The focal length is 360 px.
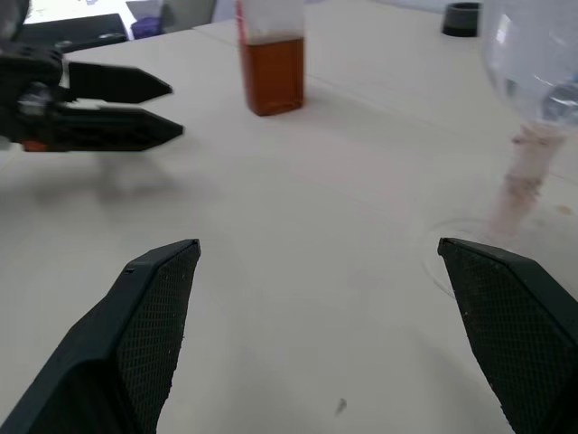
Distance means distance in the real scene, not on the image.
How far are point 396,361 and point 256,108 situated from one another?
275 mm

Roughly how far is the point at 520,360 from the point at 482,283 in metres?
0.018

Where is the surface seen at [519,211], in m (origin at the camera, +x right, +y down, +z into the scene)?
(0.124, -0.004, 0.184)

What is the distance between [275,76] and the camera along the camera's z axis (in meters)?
0.336

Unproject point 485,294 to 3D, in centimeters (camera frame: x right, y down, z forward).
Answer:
(4.7, 1.7, 8.1)

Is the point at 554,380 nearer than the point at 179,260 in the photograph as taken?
Yes

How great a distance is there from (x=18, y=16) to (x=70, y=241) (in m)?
0.141

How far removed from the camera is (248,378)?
0.457 ft

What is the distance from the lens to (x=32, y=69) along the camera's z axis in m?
0.205

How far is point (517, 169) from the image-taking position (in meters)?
0.169

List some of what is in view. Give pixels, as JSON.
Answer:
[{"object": "wine glass", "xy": [534, 81]}]

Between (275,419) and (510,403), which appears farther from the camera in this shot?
(275,419)

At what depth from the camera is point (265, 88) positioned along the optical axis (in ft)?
1.112

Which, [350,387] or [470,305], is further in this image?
[350,387]

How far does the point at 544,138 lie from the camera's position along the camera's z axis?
0.487ft

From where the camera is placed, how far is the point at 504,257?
0.078 metres

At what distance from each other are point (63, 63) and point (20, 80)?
32mm

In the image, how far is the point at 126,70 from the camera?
26.4 cm
